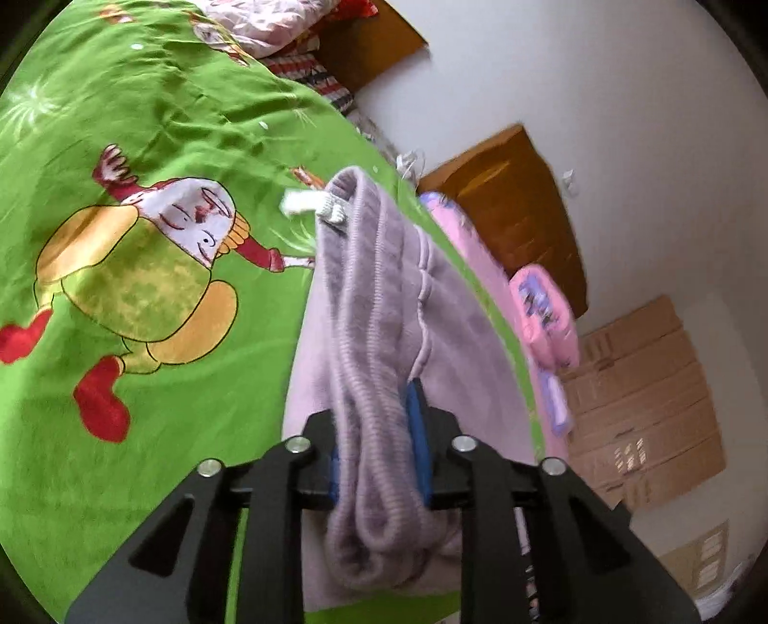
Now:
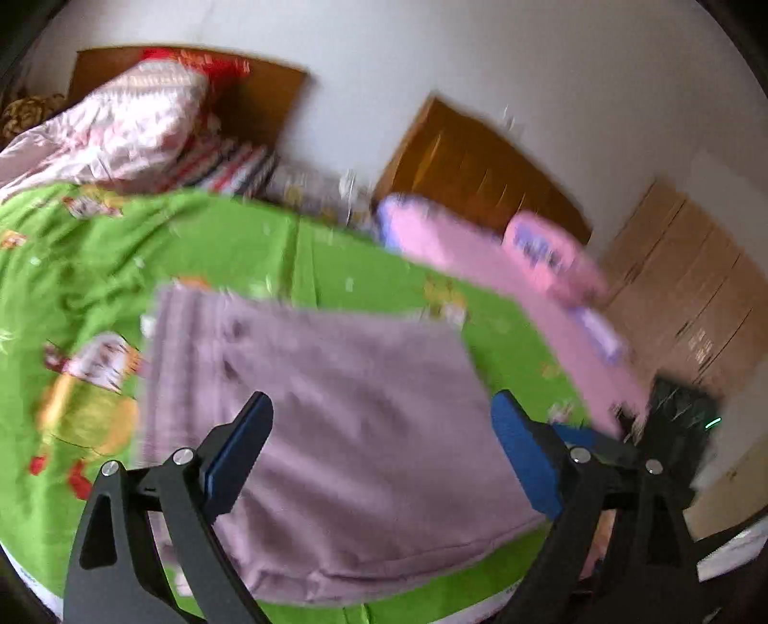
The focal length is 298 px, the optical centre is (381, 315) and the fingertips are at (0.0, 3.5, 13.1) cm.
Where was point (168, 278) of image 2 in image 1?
[293, 161]
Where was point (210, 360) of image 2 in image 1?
[417, 289]
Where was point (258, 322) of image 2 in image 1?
[448, 270]
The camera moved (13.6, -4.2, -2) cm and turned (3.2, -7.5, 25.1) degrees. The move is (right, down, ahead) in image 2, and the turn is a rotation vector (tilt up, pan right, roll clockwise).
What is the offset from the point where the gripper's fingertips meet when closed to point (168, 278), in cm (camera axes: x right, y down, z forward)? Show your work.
Match in image 1: (293, 161)
Lens distortion: too large to triangulate
Depth by eye ≈ 24.9 cm
Right of the camera ≈ -22.1 cm
Down from the camera ≈ -3.8 cm
Offset = (right, down, depth) − fingertips = (-22.1, -3.8, 24.9) − (0.0, 3.5, 13.1) = (-22.1, -7.3, 11.8) cm
Would closing now pinch that exact spot? no
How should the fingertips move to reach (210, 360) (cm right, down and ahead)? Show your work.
Match in image 1: (417, 289)
Lens distortion: too large to triangulate
Depth by eye ≈ 16.4 cm
Right of the camera ≈ -10.8 cm
Down from the camera ≈ 2.9 cm
Offset = (right, down, depth) − fingertips = (-10.8, 2.9, 16.4) − (0.0, 3.5, 13.1) = (-10.8, -0.6, 3.3) cm
Would closing now pinch that exact spot? no
